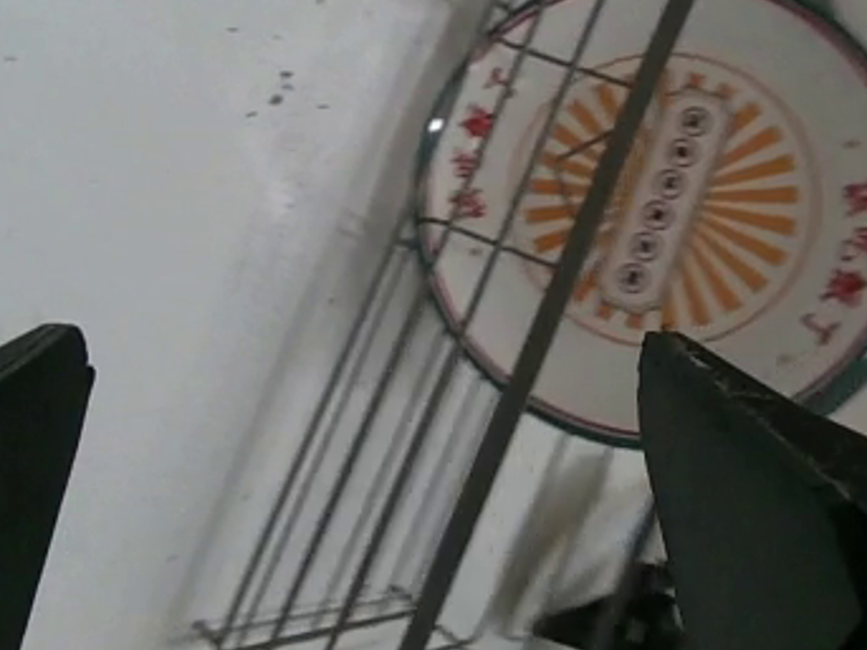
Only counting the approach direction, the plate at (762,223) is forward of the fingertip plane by 178 millimeters.
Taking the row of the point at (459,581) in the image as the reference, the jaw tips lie above it.
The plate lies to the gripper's right.
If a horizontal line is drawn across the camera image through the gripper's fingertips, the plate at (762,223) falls above it.
